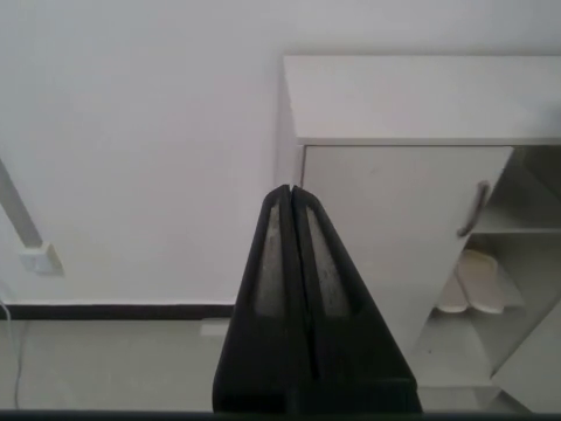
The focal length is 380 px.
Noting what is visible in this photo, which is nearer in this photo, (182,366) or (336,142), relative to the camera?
(336,142)

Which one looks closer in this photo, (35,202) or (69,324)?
(35,202)

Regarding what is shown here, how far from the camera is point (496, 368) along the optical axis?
81.5 centimetres

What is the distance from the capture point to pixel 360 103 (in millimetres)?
459

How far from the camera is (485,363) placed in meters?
0.846

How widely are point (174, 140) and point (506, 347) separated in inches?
29.79

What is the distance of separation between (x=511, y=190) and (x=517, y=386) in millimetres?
406

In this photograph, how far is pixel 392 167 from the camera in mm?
421

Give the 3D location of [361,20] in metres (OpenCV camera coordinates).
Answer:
(0.118, -0.279, 0.572)

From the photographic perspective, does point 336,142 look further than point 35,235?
No

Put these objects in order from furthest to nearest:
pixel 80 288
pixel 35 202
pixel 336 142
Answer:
pixel 80 288, pixel 35 202, pixel 336 142

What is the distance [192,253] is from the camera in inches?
33.61

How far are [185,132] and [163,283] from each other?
0.421 metres

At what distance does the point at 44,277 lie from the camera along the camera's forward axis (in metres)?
0.877

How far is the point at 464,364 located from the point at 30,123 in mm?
984

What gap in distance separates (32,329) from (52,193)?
464 mm

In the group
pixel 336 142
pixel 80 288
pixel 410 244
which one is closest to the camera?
pixel 336 142

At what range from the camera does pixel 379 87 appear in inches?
19.63

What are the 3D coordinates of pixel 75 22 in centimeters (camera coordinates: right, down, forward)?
(-29.9, -27.3, 54.1)

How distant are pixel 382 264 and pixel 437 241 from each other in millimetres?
76

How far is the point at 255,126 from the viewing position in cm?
66.3

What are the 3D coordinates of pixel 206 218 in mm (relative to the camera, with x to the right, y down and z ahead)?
(-156, 16, 788)

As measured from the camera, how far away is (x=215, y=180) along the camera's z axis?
728mm
